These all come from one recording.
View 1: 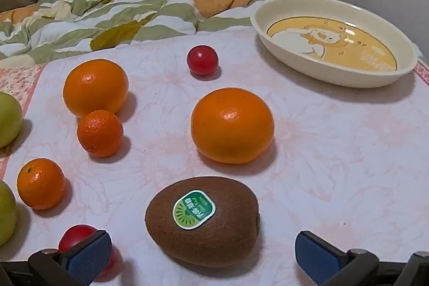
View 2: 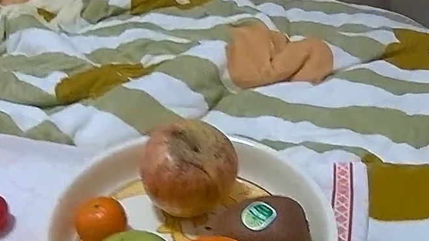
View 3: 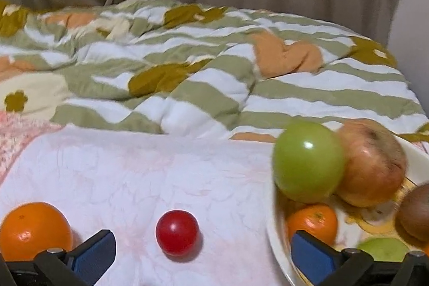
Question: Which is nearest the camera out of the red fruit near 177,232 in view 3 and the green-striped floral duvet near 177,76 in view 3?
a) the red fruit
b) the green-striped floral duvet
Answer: a)

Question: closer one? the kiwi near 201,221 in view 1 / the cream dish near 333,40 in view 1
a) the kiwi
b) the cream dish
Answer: a)

